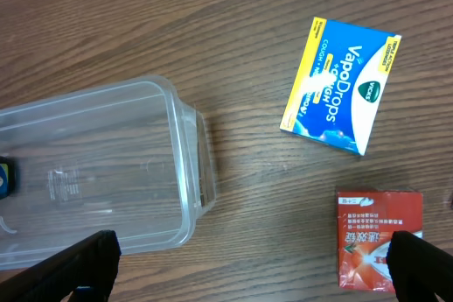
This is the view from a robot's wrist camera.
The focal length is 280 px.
(1) Does the container @ [107, 144] come after or before the image centre in a left-to-right scan?
Solution: before
(2) After a left-right mirror of this image, would the part of the container @ [107, 144] sit in the right or left half?
Solution: right
